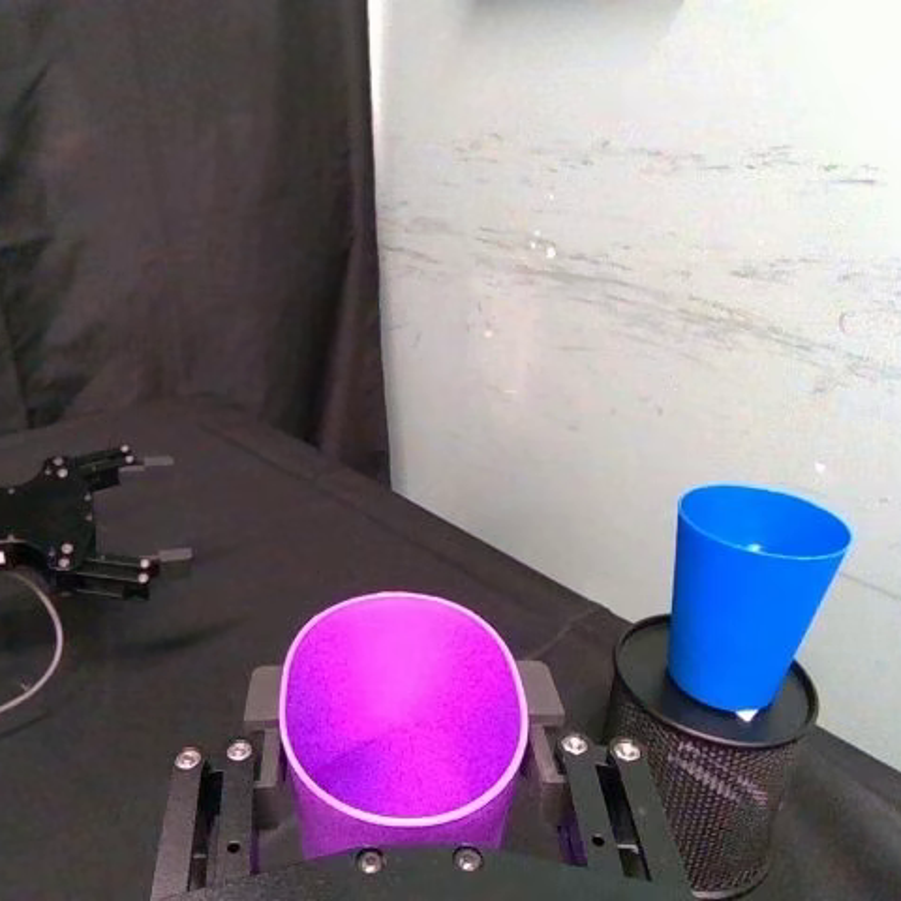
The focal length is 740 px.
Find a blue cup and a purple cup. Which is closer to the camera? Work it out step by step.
Blue cup: pixel (729, 601), depth ≈ 28.7 cm
Purple cup: pixel (404, 702), depth ≈ 17.3 cm
Compare the depths: 17.3 < 28.7
Closer to the camera: purple cup
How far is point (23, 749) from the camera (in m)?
0.41
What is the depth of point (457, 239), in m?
0.93
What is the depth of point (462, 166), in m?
0.89
